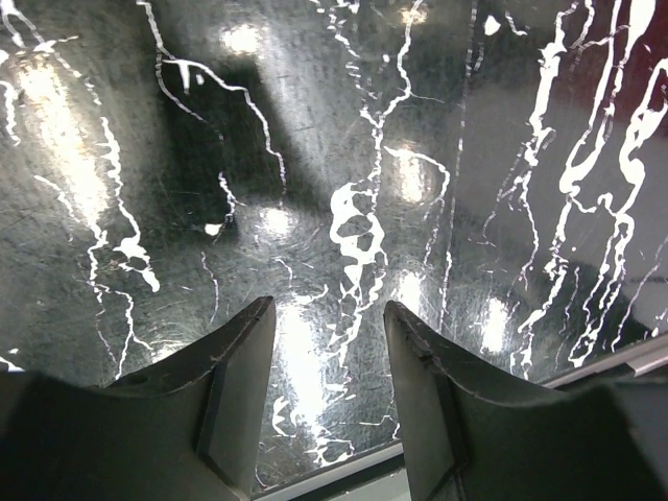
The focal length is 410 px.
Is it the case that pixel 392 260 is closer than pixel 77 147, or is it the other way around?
pixel 77 147

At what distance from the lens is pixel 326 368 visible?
0.747 feet

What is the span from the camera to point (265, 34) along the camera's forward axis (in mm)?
134

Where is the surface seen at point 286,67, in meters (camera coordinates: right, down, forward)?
(-0.017, -0.065, 0.141)

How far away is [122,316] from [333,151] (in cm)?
11.1

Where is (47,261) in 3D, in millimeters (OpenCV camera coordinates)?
(-105, 3, 147)

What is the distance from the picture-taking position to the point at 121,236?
0.151m

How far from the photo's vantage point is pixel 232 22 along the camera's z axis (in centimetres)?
12.9

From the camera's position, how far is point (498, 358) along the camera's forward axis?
0.284 meters

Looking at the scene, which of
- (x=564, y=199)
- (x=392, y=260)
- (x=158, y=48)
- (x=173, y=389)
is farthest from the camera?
(x=564, y=199)

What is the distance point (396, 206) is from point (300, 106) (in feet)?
0.211

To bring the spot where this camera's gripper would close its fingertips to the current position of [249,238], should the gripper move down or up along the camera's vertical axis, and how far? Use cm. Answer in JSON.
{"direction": "up", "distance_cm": 2.6}

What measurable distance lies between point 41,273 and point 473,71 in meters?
0.186

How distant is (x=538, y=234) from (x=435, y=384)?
0.614 feet

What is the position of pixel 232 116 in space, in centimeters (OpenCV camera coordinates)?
(-3.7, -4.9, 14.4)

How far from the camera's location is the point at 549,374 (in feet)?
1.055

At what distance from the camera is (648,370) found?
38.5 cm

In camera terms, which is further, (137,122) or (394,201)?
(394,201)

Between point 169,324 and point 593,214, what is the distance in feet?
0.789

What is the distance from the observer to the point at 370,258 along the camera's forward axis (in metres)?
0.198

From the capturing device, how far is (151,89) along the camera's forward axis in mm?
131

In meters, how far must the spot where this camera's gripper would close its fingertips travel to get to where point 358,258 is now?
0.051

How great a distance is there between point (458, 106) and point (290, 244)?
93 millimetres

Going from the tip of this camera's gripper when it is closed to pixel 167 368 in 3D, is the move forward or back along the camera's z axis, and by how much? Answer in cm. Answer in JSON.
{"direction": "back", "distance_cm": 7.0}

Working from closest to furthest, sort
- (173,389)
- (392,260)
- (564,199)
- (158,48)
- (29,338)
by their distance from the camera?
1. (173,389)
2. (158,48)
3. (29,338)
4. (392,260)
5. (564,199)

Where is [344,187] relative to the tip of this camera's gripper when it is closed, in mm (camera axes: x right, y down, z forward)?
(6, -48, 24)

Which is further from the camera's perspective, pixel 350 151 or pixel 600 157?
pixel 600 157
